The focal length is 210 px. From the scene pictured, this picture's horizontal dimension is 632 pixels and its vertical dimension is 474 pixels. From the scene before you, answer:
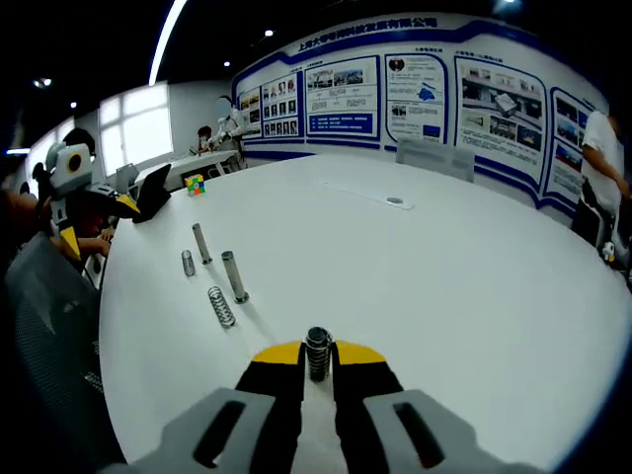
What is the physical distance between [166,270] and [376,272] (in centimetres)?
29.4

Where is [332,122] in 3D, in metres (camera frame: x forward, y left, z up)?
(2.353, -0.161, 1.548)

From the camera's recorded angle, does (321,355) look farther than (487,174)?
No

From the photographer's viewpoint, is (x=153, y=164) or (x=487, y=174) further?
(x=153, y=164)

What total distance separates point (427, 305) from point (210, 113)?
508.8cm

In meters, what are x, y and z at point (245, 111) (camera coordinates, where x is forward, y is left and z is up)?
(3.464, 1.532, 2.729)

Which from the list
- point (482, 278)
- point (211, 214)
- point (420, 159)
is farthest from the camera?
point (420, 159)

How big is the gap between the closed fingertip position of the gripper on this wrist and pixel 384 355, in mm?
63

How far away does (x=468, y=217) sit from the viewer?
0.39m

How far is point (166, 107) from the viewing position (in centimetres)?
266.7

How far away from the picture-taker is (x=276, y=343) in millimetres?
162

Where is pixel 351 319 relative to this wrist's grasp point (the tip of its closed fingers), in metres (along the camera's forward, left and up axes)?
(0.059, -0.025, -0.009)

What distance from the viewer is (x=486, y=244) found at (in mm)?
291

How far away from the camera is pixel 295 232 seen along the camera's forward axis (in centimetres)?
33.0

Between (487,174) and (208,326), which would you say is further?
(487,174)

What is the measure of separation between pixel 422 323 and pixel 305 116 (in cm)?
308.6

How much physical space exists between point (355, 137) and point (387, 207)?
219.8 centimetres

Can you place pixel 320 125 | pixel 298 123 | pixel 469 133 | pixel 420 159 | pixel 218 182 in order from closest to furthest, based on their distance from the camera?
1. pixel 218 182
2. pixel 420 159
3. pixel 469 133
4. pixel 320 125
5. pixel 298 123

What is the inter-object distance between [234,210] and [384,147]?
6.961 feet

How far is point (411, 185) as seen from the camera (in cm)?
59.1

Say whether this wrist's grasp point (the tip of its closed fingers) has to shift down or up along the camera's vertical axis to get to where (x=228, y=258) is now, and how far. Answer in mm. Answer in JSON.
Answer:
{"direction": "up", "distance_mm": 48}

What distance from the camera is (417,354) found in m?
0.14

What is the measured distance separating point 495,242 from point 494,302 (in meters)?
0.19

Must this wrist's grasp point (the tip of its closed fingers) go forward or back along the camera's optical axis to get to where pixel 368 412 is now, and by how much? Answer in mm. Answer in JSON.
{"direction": "back", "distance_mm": 80}

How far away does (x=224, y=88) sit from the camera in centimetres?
340.8

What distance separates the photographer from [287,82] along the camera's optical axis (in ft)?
8.15

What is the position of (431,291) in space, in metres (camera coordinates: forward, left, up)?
(0.208, -0.126, -0.055)
